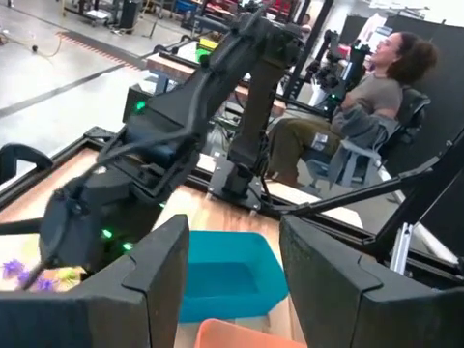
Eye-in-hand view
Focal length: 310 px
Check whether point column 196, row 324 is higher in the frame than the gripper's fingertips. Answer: no
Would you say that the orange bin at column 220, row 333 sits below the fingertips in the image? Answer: yes
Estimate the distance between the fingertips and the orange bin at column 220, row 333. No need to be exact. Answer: 32cm
